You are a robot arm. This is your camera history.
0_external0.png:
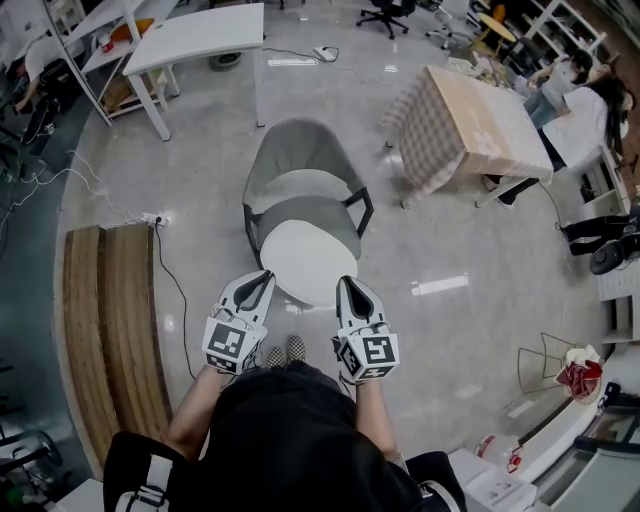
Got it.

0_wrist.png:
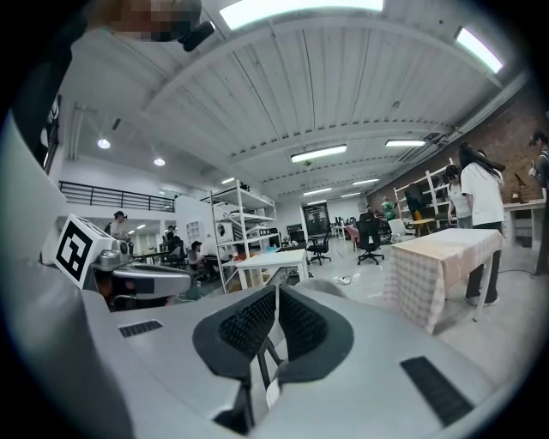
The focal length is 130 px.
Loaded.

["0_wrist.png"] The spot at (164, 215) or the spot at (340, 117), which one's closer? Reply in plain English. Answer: The spot at (340, 117) is closer to the camera.
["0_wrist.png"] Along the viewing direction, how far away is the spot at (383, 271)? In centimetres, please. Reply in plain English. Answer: Estimated at 200 centimeters.
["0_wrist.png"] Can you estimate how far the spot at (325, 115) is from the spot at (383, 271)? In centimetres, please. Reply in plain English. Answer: Roughly 310 centimeters in a straight line.
